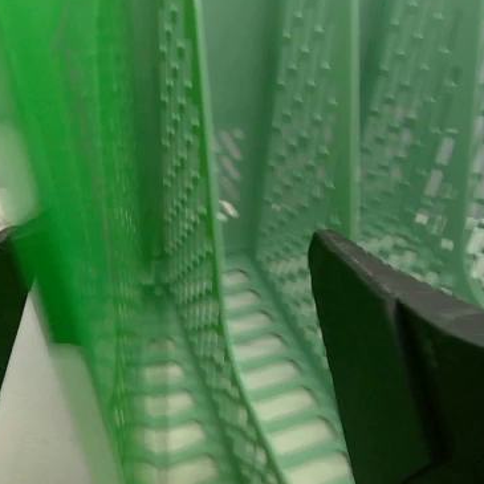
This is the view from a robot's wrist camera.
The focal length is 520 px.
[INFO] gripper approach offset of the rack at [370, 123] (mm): 198
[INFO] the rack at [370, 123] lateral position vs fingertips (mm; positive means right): +141
